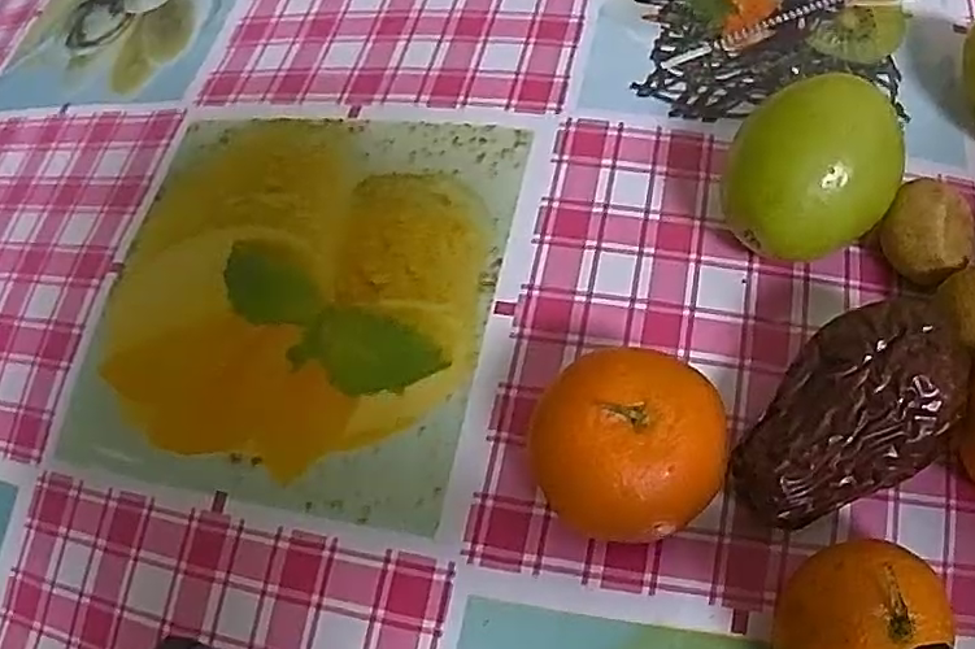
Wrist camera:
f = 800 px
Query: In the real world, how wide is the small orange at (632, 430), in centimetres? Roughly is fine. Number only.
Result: 4
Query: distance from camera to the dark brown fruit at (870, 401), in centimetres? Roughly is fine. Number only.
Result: 15
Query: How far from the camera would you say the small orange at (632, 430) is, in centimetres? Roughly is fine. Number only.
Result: 15
